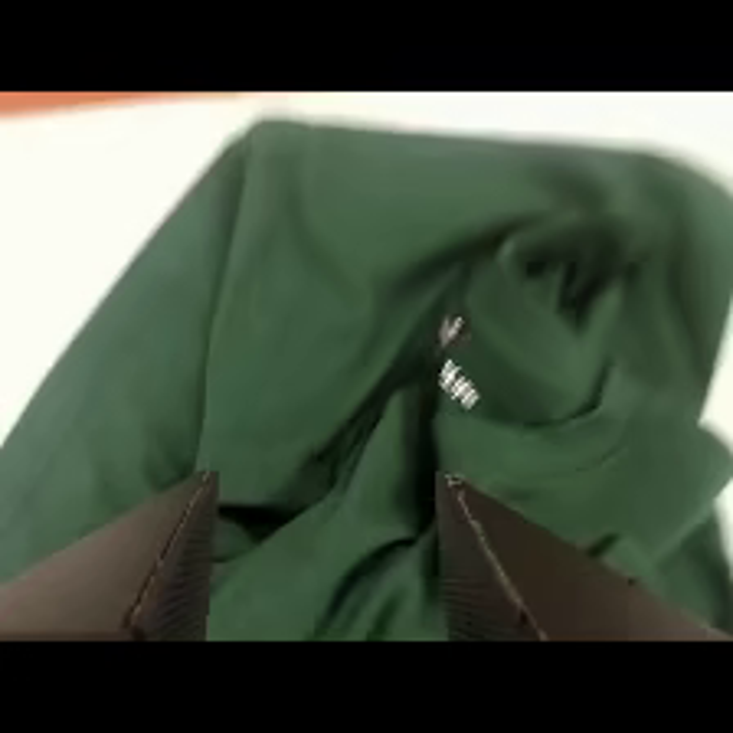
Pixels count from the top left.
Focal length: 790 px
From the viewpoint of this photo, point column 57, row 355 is 32.8 centimetres away.
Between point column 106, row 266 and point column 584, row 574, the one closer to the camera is point column 584, row 574.
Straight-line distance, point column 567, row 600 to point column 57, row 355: 29.0 centimetres.
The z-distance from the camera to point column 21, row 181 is 34.7 centimetres.
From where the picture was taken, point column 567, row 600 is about 7.6 centimetres away.
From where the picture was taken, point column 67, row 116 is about 35.6 centimetres away.
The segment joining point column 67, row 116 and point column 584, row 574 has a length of 34.2 centimetres.
